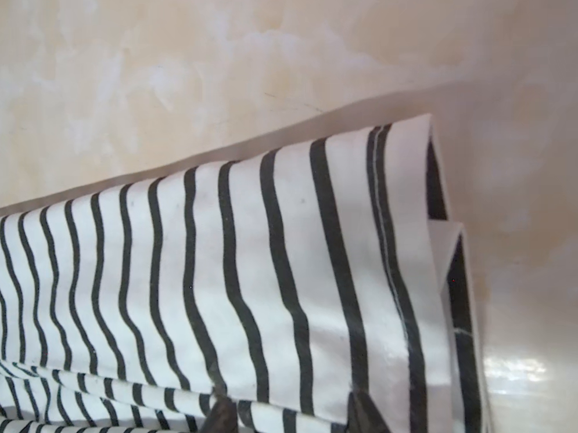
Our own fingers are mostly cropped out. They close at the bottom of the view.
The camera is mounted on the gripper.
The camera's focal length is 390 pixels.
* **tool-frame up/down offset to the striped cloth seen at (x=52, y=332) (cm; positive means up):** -7
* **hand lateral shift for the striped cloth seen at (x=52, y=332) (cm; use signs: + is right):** -13
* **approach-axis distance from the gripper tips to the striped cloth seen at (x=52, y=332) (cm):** 10
